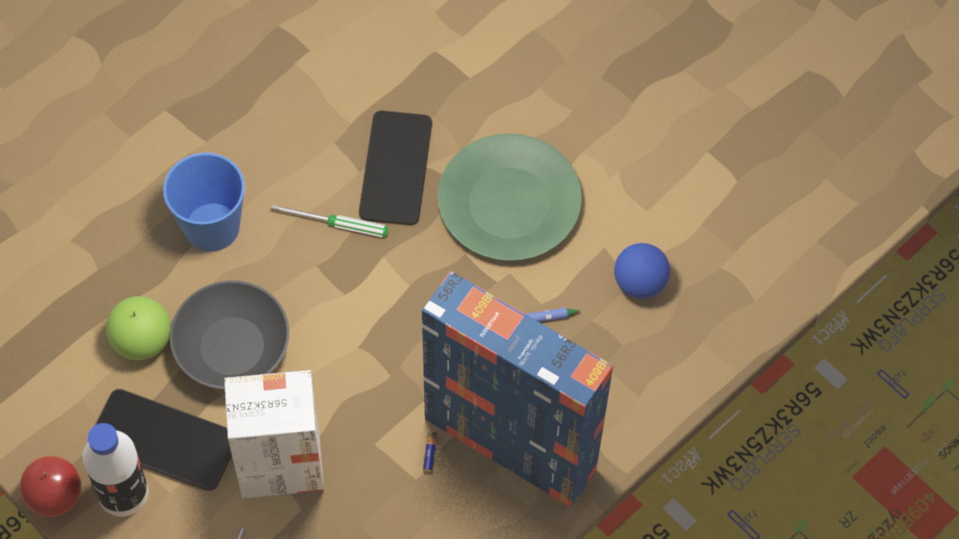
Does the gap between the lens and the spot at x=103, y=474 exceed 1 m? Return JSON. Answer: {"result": true}
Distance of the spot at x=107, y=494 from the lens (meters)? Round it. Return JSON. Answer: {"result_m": 2.3}
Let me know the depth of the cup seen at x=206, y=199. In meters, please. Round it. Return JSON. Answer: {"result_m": 2.6}
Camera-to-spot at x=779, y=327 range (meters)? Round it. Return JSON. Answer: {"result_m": 2.5}
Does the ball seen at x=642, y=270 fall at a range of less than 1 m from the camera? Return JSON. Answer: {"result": false}
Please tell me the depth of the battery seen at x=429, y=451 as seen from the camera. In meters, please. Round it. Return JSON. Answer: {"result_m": 2.4}
